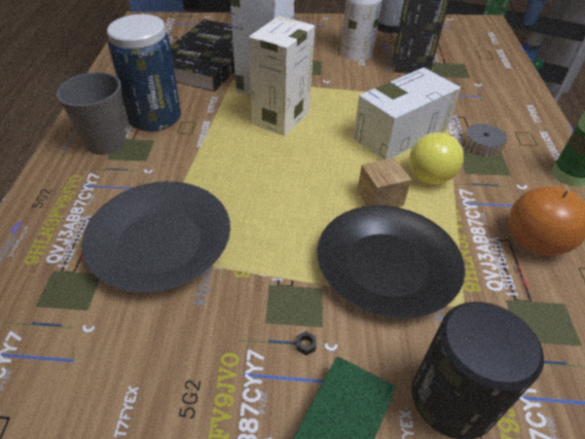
**Question:** Compute the norm of the vector from the ball at pixel x=436, y=158 to the can at pixel x=475, y=369.
1) 50.2 cm
2) 79.5 cm
3) 31.7 cm
4) 20.0 cm
**Answer:** 3

**Question:** Between the can at pixel x=475, y=369 and the plate at pixel x=390, y=261, which is at greater depth?
1) the plate
2) the can
**Answer:** 1

**Question:** Can you tell how far the ball at pixel x=436, y=158 is from the camera?
1) 28.2 cm
2) 130.2 cm
3) 13.1 cm
4) 60.6 cm
**Answer:** 4

**Question:** Depth comparison between the spot at x=423, y=128 and the spot at x=260, y=265: which is farther?
1) the spot at x=260, y=265
2) the spot at x=423, y=128
**Answer:** 2

**Question:** Judging from the image, how far is the spot at x=461, y=77 from the plate at pixel x=390, y=261?
1) 97.8 cm
2) 30.7 cm
3) 66.5 cm
4) 45.2 cm
**Answer:** 4

**Question:** Which is the closer of the two, the spot at x=461, y=77 or the spot at x=403, y=151?
1) the spot at x=403, y=151
2) the spot at x=461, y=77
**Answer:** 1

**Question:** Let me know the depth of the spot at x=324, y=162.
1) 40.9 cm
2) 68.0 cm
3) 112.9 cm
**Answer:** 2

